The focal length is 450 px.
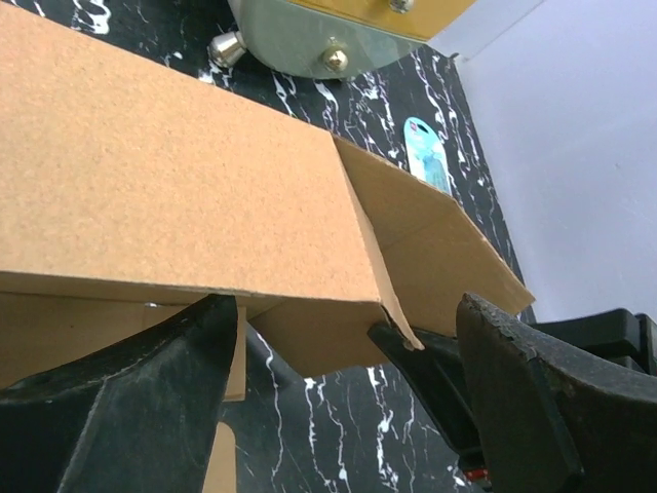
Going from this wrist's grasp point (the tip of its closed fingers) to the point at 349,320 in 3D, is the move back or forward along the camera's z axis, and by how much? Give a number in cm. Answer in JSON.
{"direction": "forward", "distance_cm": 9.7}

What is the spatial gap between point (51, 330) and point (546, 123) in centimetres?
66.2

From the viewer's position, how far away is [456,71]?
71.9 centimetres

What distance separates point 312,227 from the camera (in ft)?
0.394

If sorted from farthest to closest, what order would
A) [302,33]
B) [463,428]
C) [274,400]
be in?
1. [302,33]
2. [274,400]
3. [463,428]

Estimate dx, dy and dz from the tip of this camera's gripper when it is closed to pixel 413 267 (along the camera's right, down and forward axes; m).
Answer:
(0.032, -0.010, 0.048)

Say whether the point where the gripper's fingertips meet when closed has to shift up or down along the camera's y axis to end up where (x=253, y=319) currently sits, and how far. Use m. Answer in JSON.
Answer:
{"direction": "down", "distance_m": 0.031}

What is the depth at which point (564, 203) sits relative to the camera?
0.615 m

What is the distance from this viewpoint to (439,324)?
8.36 inches

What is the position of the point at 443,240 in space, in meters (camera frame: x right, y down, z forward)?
(0.049, -0.002, 0.183)

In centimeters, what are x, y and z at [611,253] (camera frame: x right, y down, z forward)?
(37.6, 0.9, 56.5)

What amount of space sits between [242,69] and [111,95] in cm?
32.1

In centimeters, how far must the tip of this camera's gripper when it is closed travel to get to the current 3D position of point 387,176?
4.7

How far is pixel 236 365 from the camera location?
0.890 feet

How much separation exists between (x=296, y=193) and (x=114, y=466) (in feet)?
0.245

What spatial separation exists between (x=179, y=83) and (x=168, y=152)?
2.2 cm

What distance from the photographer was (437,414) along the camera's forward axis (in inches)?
9.06

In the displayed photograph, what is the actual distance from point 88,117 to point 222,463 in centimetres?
22.9

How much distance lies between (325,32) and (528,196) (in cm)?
43.5

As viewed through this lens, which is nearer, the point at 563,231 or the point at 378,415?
the point at 378,415

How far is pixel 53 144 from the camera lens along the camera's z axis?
88mm

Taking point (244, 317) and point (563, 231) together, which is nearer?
point (244, 317)

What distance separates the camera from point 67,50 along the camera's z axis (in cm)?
9.8

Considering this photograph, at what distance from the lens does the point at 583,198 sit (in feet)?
1.951

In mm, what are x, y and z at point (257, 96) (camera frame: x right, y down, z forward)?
(-62, -132, 395)

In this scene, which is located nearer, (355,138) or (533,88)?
(355,138)

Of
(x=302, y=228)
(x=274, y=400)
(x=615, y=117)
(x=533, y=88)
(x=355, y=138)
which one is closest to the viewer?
(x=302, y=228)
